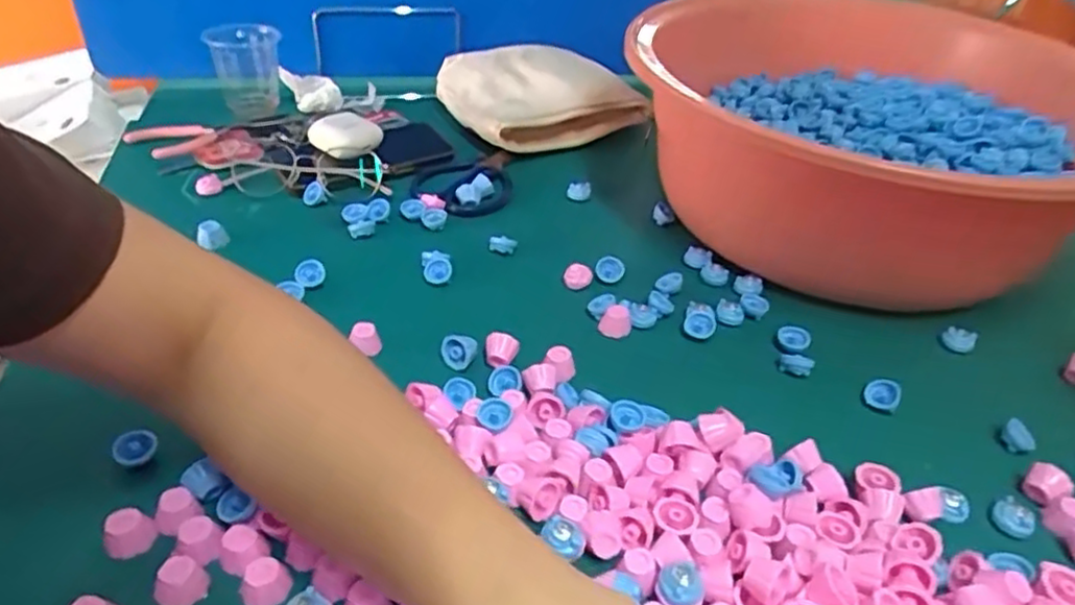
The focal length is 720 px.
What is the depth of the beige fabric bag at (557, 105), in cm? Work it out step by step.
Endpoints: (437, 98), (647, 98)
Real size ~ 20.3 cm
Size in pixels = 647 - 437 = 210 px
Depth = focal length * real size / size in pixels = 720 * 20.3 / 210 = 69.6 cm
